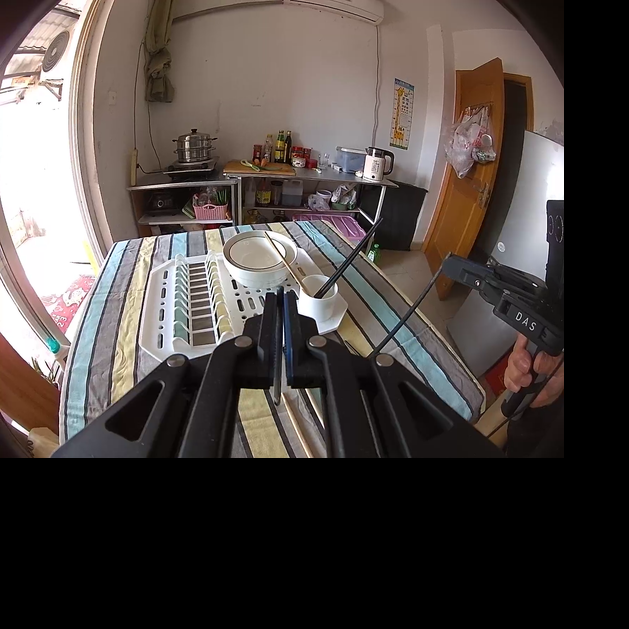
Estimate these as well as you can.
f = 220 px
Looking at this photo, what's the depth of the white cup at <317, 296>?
38 cm from the camera.
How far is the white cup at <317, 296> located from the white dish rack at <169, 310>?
About 28 cm.
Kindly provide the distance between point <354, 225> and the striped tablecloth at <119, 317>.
About 162 cm apart.
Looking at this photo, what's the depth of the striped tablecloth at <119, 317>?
Roughly 33 cm.
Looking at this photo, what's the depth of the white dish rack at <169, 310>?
Depth: 36 cm.
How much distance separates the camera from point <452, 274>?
I'd estimate 14 cm.
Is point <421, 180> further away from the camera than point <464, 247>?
Yes.
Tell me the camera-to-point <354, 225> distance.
That's 164 cm.
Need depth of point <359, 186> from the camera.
Approximately 174 cm.
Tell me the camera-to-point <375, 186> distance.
It's roughly 160 cm from the lens.
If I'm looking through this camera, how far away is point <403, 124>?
I'd estimate 155 cm.
